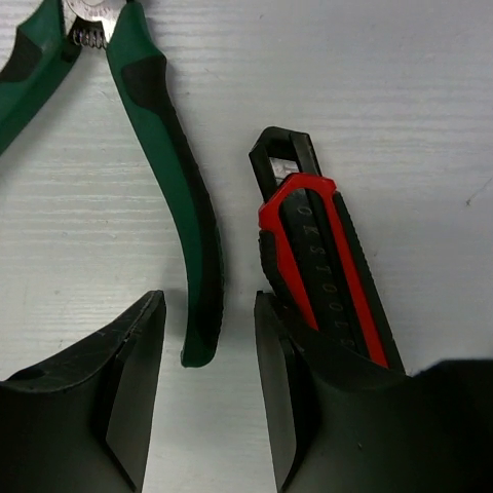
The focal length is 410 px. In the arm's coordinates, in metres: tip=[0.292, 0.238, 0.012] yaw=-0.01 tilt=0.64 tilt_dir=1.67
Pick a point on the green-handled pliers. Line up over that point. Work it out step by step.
Green-handled pliers: at (50, 38)
Where the gripper would land: (208, 301)
Offset right in the image ≈ -0.046 m
Offset up in the image ≈ 0.089 m
Image right, in the arm's axes = (cos(yaw), sin(yaw)) = (cos(-0.01), sin(-0.01)) = (1.000, -0.010)
Image up, in the arm's axes = (-sin(yaw), cos(yaw)) = (0.010, 1.000)
Move = offset right × image right + offset up × image up = -0.046 × (1.000, -0.010) + 0.089 × (0.010, 1.000) = (-0.045, 0.089) m
Target = tip + move = (0.292, 0.238) + (-0.045, 0.089) = (0.247, 0.327) m
Length of the move = √((-0.045)² + 0.089²) = 0.100 m
Lined up already (within 0.02 m)? 0.100 ≥ 0.02, so no
